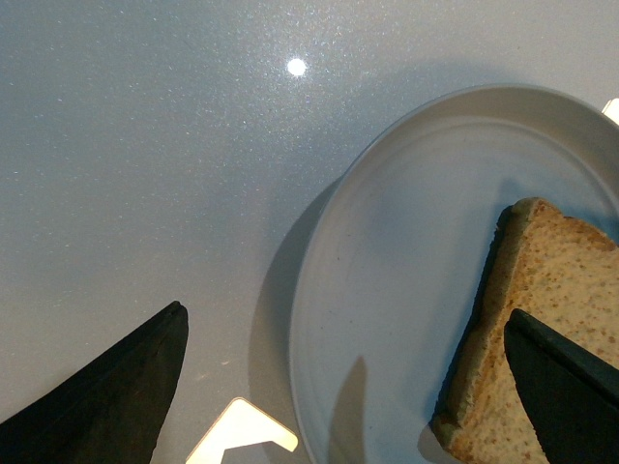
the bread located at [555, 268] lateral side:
right
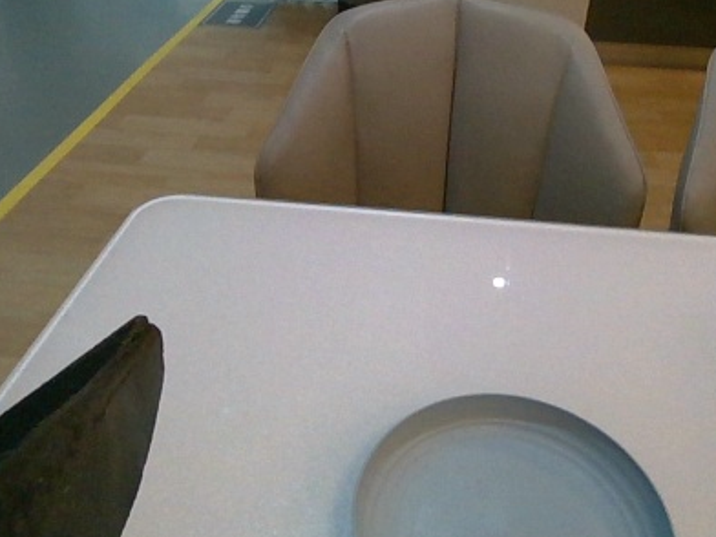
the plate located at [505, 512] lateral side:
right
